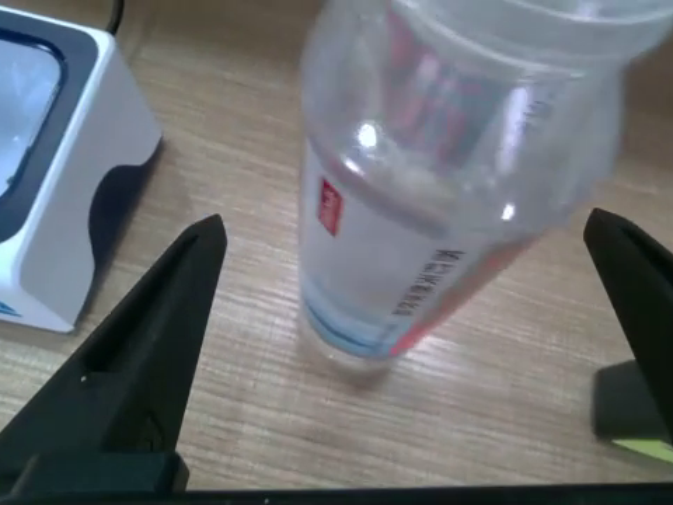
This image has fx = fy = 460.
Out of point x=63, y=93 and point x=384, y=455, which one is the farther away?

Point x=384, y=455.

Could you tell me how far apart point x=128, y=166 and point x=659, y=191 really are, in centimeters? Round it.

The distance is about 30 centimetres.

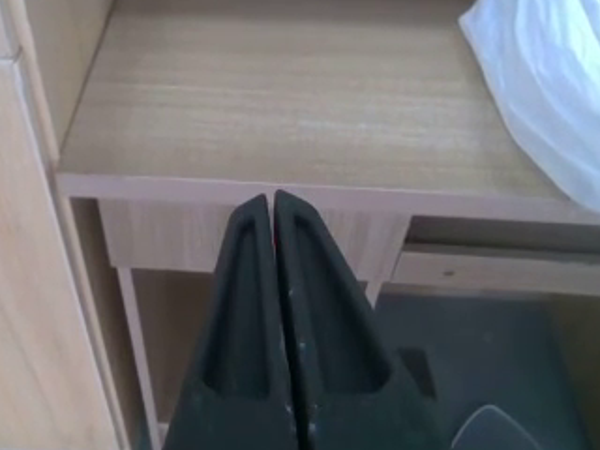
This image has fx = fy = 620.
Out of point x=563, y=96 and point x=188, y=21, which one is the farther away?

Point x=188, y=21.

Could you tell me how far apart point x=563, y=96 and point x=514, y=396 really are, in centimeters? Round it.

The distance is about 82 centimetres.

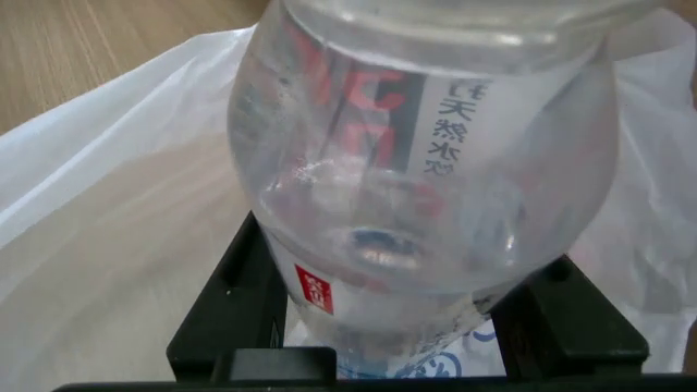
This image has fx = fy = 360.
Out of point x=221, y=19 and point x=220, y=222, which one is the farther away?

Point x=221, y=19.

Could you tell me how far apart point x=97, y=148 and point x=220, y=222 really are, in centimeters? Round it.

The distance is about 13 centimetres.

